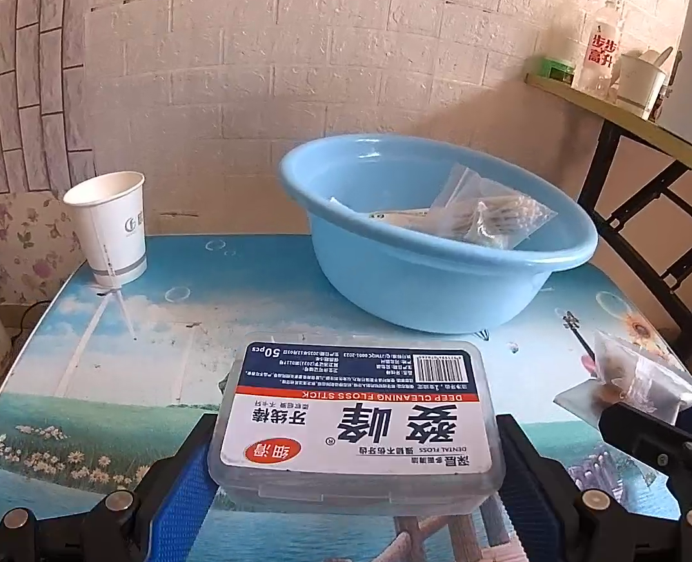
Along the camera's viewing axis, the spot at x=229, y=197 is 799 mm out.
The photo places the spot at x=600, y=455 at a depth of 203 mm.
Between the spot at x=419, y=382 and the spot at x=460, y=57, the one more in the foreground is the spot at x=419, y=382.
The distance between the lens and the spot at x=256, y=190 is 797 mm.
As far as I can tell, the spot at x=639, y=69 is 374 mm from the camera.
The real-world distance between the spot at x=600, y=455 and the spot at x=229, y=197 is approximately 781 mm.
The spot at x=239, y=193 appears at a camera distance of 797 mm.
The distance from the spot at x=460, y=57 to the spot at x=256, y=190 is 489 mm.
